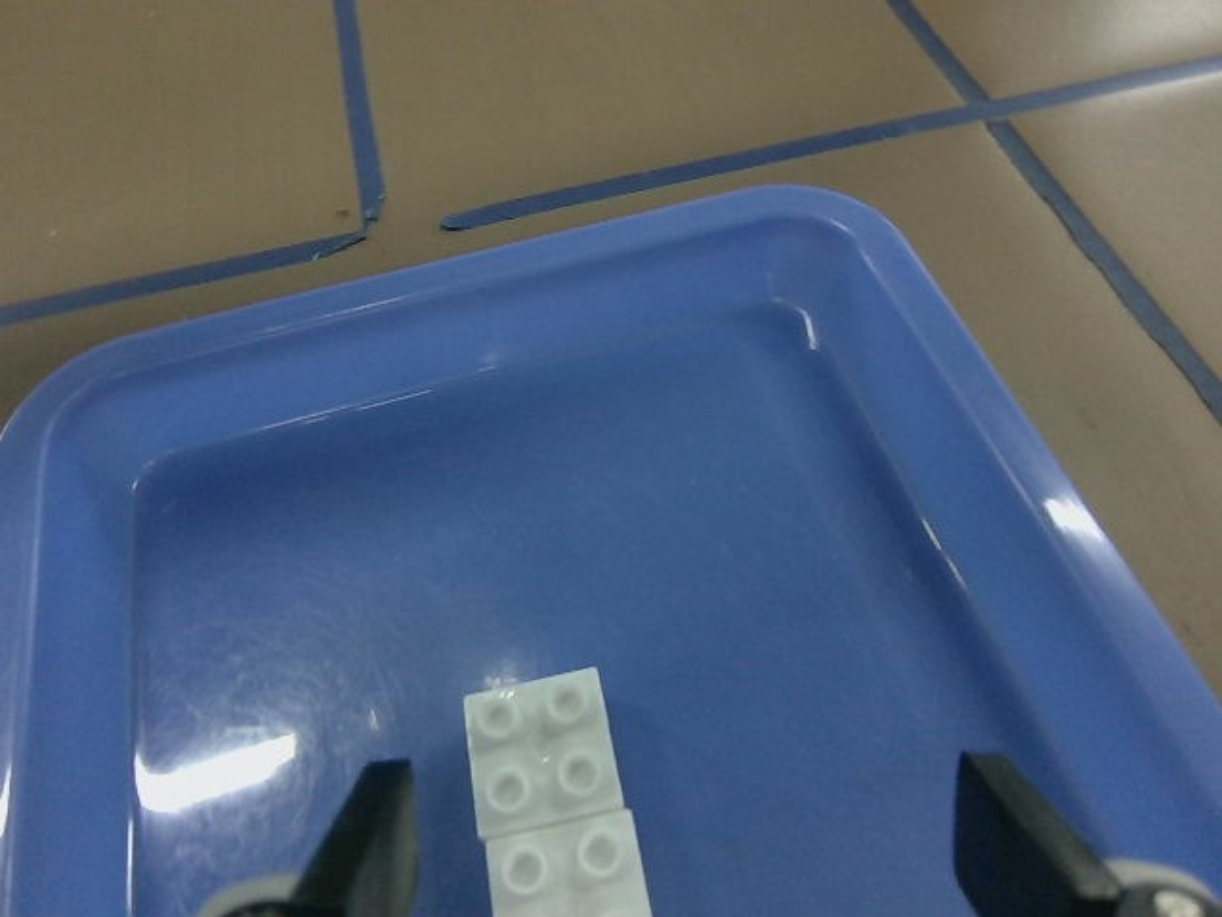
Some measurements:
Input: Which is at a greater distance from the camera, the block at pixel (541, 753) or the blue tray?
Output: The blue tray.
Input: I'm wondering whether the block at pixel (541, 753) is less wide than 20mm.
Output: No.
